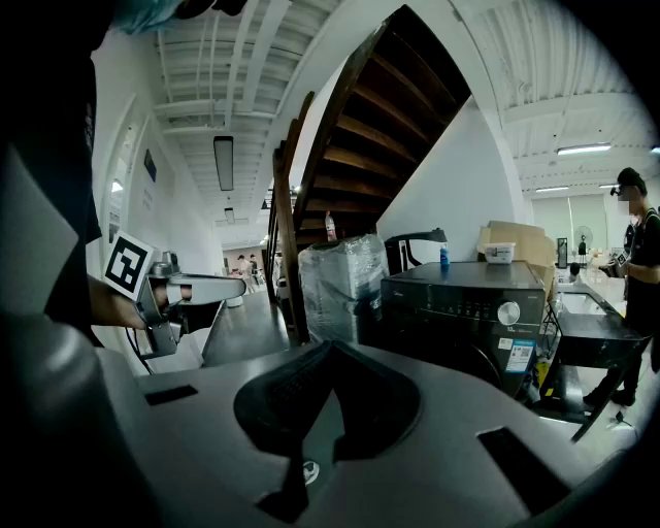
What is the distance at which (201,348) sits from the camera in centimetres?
138.3

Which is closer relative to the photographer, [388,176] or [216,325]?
[388,176]

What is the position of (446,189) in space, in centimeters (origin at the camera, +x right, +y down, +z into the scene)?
(126.1, -84.8, 141.0)

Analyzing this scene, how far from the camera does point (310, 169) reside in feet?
4.021

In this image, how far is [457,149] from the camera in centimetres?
118.3

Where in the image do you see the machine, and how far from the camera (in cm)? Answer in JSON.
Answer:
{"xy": [464, 305], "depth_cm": 38.4}

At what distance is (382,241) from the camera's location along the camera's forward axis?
1.178 meters

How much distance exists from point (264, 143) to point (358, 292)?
2.284 metres

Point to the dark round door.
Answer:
[494, 363]

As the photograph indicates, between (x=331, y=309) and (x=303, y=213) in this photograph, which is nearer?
(x=331, y=309)

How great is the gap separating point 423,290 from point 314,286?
817mm

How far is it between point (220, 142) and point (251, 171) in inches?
48.93

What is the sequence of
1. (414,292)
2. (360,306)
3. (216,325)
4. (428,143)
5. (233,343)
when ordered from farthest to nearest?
(216,325)
(233,343)
(428,143)
(360,306)
(414,292)

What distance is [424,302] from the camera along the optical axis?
1.657 feet

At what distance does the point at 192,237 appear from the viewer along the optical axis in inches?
78.57

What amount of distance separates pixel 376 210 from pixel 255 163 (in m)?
2.075

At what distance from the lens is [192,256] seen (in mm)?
1925

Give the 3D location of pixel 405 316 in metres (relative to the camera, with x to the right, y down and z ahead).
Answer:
(0.296, 0.207, 0.582)

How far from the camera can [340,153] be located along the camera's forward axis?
121.1 centimetres
